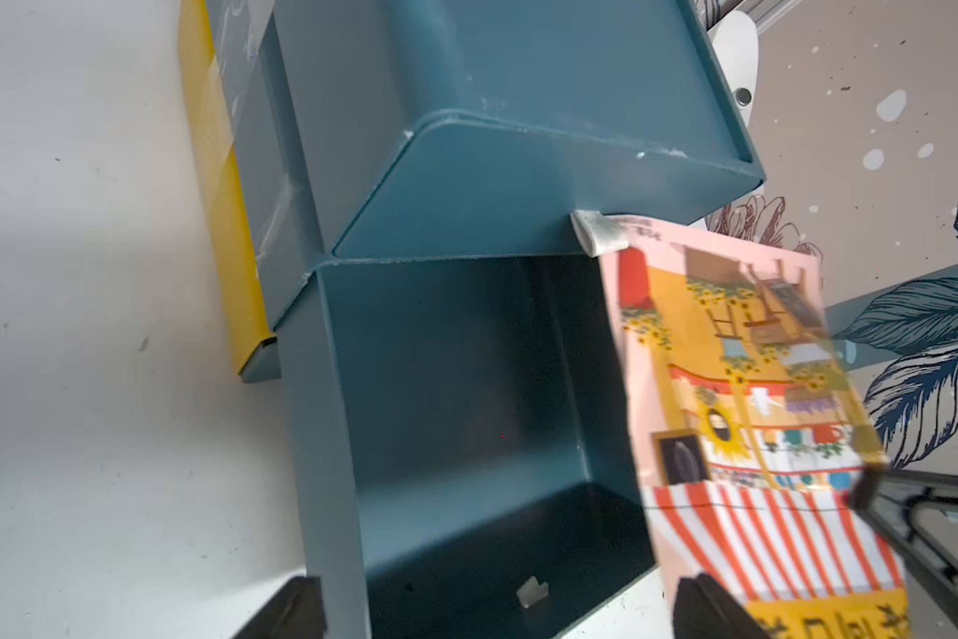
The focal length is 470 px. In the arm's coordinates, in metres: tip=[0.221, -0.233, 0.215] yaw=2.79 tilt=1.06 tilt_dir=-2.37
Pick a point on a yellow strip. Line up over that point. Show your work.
Yellow strip: pixel (848, 637)
Where the gripper would land: (351, 580)
Error right in the picture ≈ 0.112 m
Error up in the picture ≈ -0.013 m
Picture right, in the arm's axes = (cos(yaw), sin(yaw)) = (cos(2.79), sin(2.79)) = (-0.939, 0.344)
Picture up, in the arm's axes = (-sin(yaw), cos(yaw)) = (-0.344, -0.939)
Move = error right × picture right + error up × picture up = 0.112 × (-0.939, 0.344) + (-0.013) × (-0.344, -0.939) = (-0.101, 0.051) m
New position = tip + move = (0.221, -0.233) + (-0.101, 0.051) = (0.120, -0.182) m
Distance to move = √((-0.101)² + 0.051²) = 0.113 m
Lined up to begin with (within 0.02 m)? 0.113 ≥ 0.02, so no
